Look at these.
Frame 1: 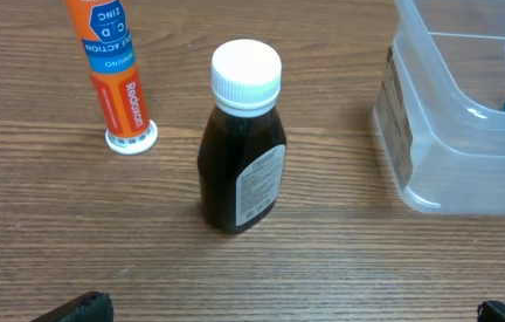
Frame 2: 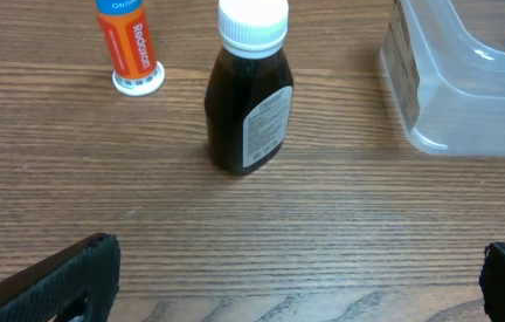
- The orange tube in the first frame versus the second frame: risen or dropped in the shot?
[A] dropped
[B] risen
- [A]
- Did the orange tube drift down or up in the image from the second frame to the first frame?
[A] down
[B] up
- [A]
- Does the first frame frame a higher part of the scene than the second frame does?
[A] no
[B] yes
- [B]
